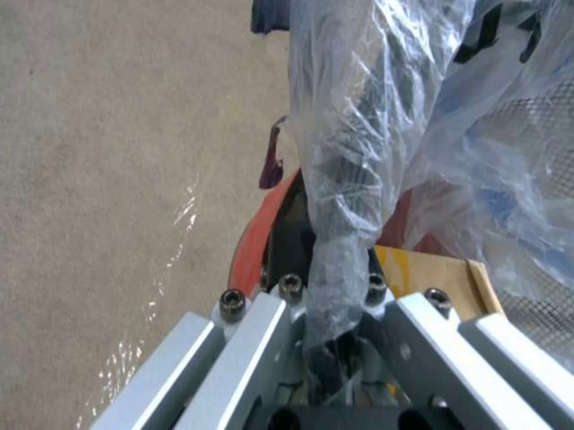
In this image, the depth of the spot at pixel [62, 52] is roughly 25.1 inches.
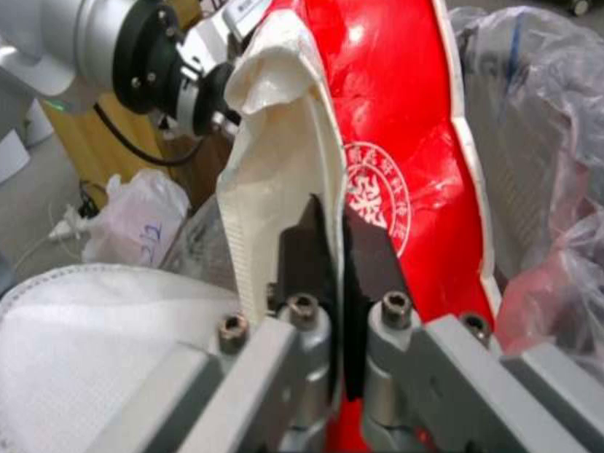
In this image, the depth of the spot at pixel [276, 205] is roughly 5.8 inches.
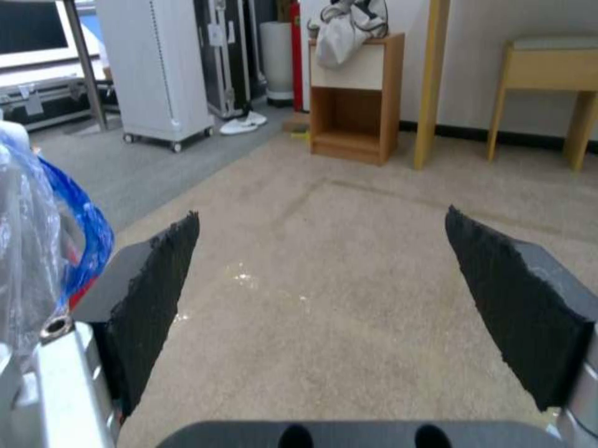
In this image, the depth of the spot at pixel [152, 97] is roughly 71.0 inches.
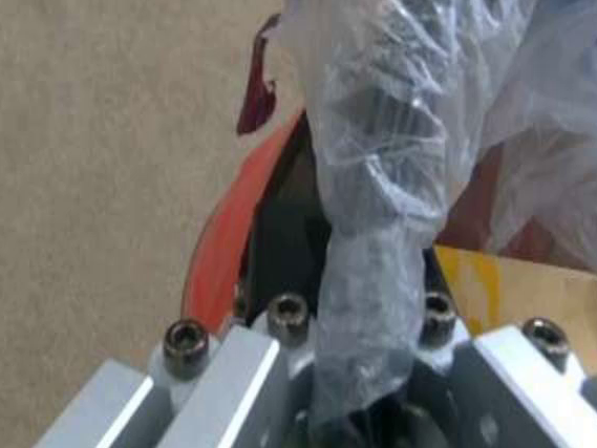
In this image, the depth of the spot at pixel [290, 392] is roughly 3.6 inches.
